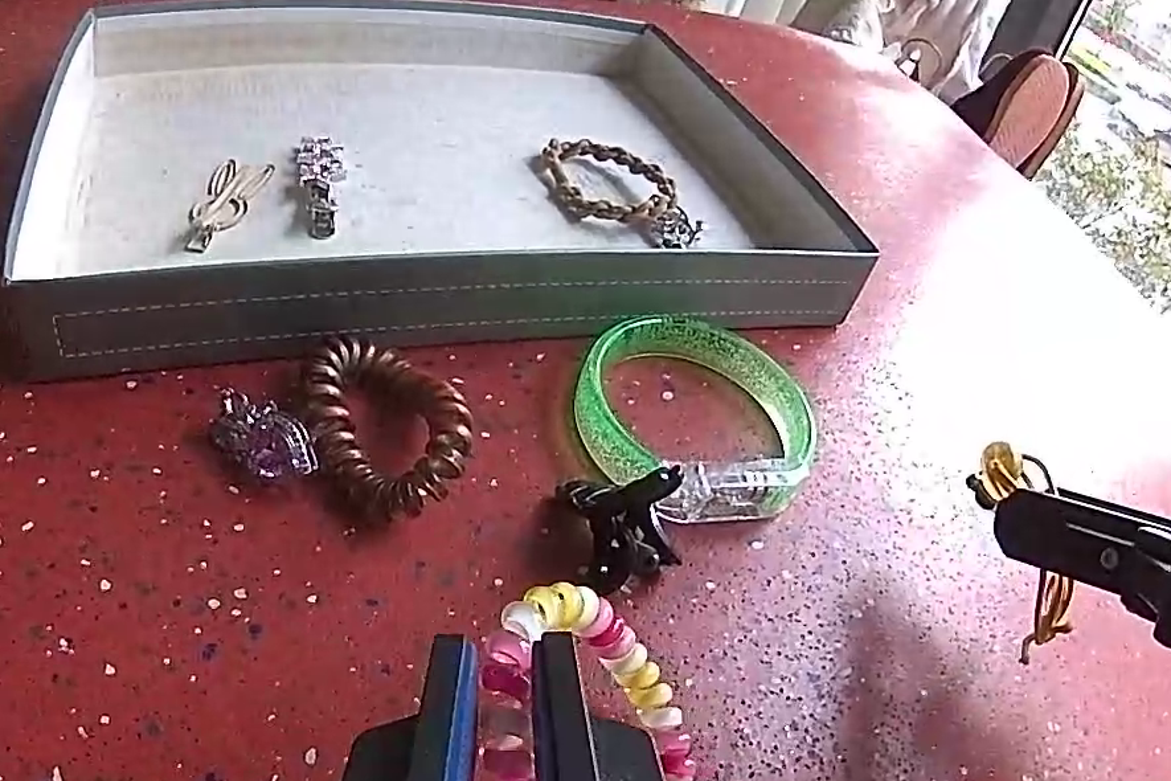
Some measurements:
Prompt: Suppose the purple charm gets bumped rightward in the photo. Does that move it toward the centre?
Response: yes

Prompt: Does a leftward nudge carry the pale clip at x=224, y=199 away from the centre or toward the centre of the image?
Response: away from the centre

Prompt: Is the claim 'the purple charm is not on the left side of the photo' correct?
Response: no

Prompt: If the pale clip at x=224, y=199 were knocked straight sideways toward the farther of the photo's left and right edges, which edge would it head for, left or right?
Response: right

